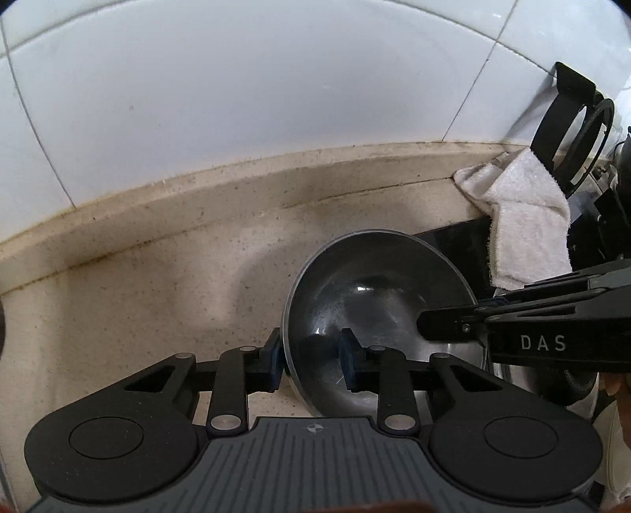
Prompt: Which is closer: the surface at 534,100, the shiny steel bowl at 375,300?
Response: the shiny steel bowl at 375,300

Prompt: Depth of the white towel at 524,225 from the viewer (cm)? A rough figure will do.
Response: 26 centimetres

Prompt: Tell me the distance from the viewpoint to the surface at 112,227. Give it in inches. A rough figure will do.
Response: 7 inches

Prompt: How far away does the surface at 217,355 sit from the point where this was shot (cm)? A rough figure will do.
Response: 17 centimetres

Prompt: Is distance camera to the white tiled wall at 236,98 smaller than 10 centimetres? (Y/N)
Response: N

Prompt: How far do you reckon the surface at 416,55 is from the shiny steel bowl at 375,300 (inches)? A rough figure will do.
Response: 7 inches

